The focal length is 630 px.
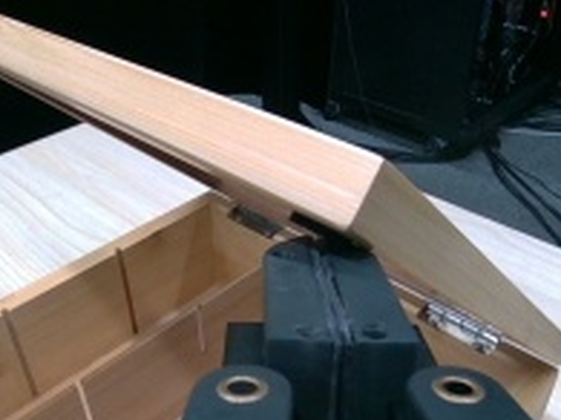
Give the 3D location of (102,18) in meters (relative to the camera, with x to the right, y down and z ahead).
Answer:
(-0.371, -0.395, 1.309)

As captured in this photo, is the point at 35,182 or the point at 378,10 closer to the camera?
the point at 35,182

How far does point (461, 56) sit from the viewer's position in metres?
1.760

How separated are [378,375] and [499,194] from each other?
174.8cm

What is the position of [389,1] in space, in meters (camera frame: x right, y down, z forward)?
(0.305, -0.583, 1.799)

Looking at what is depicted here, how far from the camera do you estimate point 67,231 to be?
1.640 ft

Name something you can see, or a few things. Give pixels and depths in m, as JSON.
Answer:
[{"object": "equipment rack", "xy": [455, 12], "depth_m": 1.716}]

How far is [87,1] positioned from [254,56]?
639mm

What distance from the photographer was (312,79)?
6.525 ft

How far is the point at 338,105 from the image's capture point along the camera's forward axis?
204.5 cm

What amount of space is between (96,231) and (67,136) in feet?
0.623

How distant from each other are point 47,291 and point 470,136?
1.705 metres

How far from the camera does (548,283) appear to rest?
1.430 ft

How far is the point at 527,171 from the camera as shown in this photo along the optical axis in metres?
1.819

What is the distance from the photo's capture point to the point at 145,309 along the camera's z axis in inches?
14.94

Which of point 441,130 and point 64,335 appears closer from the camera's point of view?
point 64,335

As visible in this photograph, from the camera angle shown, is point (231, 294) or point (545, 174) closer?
point (231, 294)

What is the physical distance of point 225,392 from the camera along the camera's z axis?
6.8 centimetres
